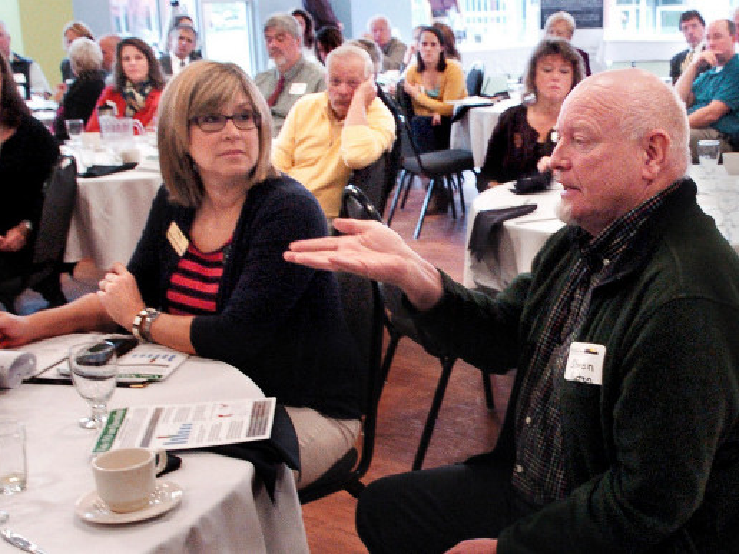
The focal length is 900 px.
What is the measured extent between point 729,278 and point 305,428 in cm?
94

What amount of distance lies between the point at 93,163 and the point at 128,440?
11.0 feet

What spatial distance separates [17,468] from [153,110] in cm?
470

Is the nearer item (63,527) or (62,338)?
(63,527)

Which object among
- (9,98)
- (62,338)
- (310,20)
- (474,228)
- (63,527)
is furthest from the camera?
(310,20)

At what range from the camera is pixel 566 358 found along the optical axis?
5.01ft

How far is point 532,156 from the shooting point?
4139 millimetres

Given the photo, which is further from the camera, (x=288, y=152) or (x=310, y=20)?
(x=310, y=20)

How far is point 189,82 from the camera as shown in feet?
7.01

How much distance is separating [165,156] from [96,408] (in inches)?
32.3

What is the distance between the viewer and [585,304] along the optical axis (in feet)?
5.18

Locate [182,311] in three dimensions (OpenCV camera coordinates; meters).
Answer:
(-0.44, 0.08, 2.11)

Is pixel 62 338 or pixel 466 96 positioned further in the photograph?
pixel 466 96

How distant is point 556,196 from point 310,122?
1451mm

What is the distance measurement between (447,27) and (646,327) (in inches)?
289

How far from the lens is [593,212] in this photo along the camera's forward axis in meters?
1.54

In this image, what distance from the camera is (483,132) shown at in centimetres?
638

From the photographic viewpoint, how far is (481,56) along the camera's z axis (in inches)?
516

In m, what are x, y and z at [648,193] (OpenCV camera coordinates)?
(0.46, -0.14, 1.50)

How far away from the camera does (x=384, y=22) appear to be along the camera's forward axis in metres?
10.8

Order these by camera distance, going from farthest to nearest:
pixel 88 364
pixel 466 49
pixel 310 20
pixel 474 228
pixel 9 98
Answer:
pixel 466 49
pixel 310 20
pixel 9 98
pixel 474 228
pixel 88 364

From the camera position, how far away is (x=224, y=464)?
4.55ft

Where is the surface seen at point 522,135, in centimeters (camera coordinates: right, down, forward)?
(70, -65, 420)
